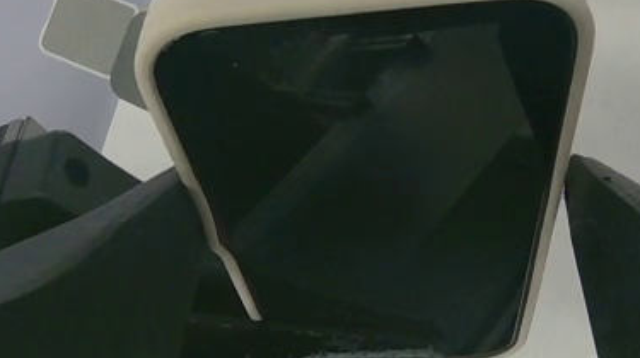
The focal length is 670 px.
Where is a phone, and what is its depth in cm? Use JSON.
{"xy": [364, 118], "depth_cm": 11.7}
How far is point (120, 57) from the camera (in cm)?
47.8
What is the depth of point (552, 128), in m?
0.120
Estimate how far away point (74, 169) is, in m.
0.168
